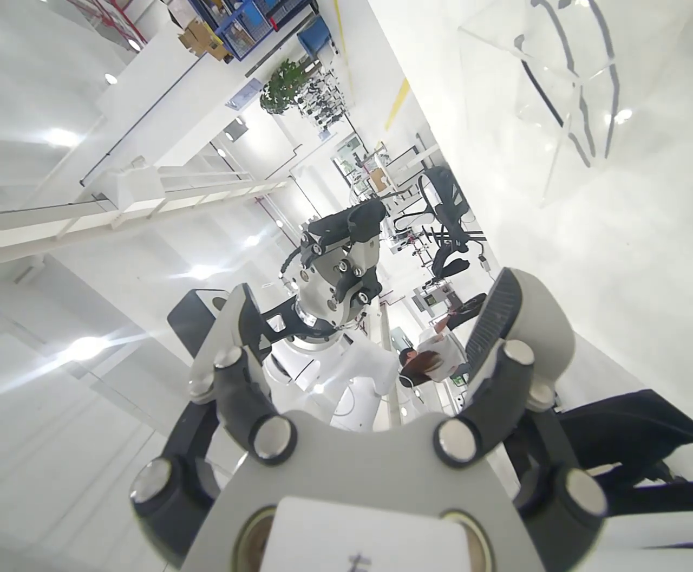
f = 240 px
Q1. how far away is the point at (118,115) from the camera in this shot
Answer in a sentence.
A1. The distance between the lens and the point at (118,115) is 4.174 m.

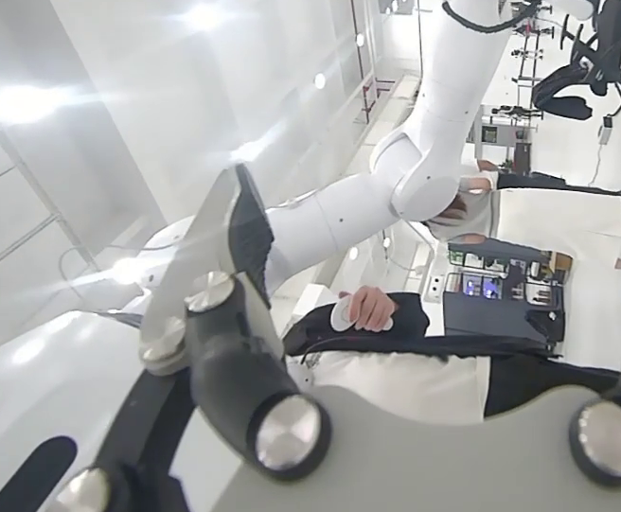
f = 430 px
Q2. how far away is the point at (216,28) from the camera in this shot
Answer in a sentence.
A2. The distance between the lens and the point at (216,28) is 4.398 m.

